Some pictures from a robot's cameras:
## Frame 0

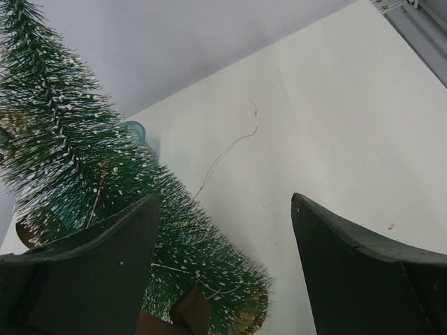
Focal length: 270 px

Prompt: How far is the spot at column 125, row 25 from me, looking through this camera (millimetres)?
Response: about 602 millimeters

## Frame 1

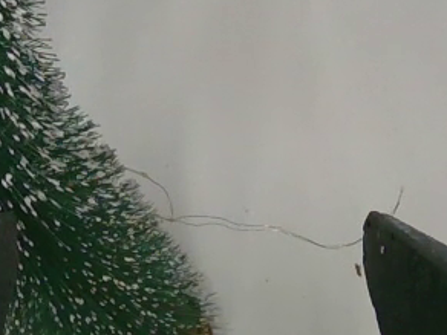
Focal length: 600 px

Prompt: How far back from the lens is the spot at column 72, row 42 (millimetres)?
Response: about 678 millimeters

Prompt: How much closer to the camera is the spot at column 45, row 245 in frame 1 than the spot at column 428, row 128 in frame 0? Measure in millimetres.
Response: 183 millimeters

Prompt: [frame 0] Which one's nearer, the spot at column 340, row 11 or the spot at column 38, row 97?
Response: the spot at column 38, row 97

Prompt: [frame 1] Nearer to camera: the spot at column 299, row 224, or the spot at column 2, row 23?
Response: the spot at column 2, row 23

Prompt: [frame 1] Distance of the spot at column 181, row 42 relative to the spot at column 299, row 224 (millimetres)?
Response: about 251 millimeters

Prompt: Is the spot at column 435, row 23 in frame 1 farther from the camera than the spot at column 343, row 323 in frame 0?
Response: yep

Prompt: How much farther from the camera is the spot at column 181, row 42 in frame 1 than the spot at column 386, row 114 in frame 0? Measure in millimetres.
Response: 200 millimeters

